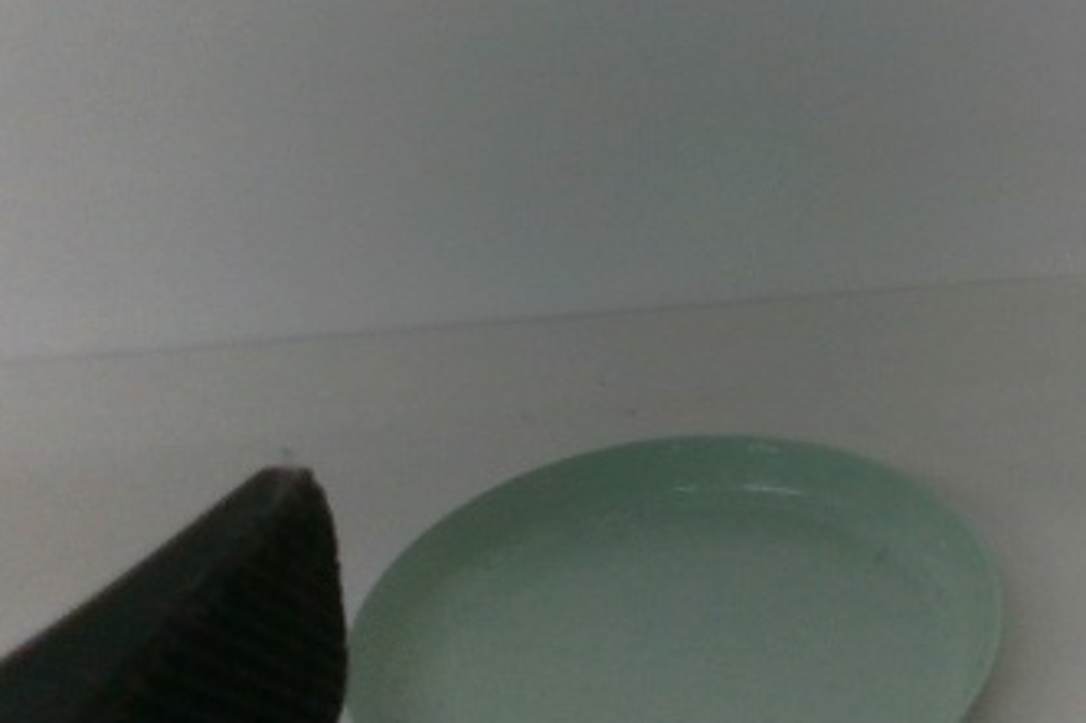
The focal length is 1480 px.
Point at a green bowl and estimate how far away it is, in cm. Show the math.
Position in the image: (698, 606)
Edges: (364, 605), (999, 605)
Size in the image = 999 − 364 = 635 px
Actual size ≈ 19.2 cm
Depth = focal length × actual size / size in the image = 1480 × 19.2 / 635 = 44.7 cm
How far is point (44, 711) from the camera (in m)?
0.08
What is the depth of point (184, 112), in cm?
65.0
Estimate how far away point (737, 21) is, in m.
0.63
